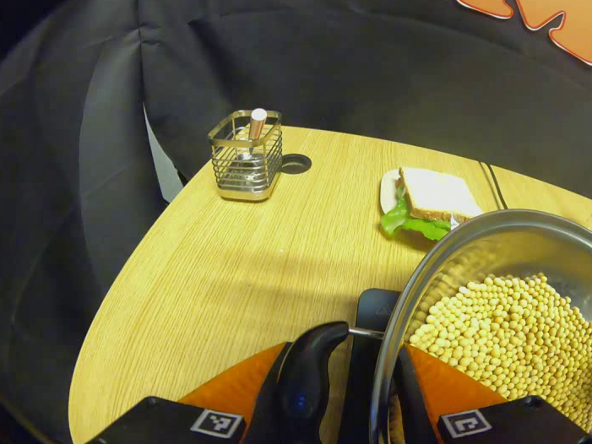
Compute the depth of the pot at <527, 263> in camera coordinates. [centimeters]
I'd say 16.8 cm.
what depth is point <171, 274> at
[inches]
It's 9.6 in away.
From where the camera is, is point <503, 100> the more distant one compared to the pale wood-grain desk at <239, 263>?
Yep
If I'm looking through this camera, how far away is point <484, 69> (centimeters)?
Depth: 28.9 cm.
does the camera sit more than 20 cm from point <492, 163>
Yep
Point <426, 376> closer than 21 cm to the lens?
Yep
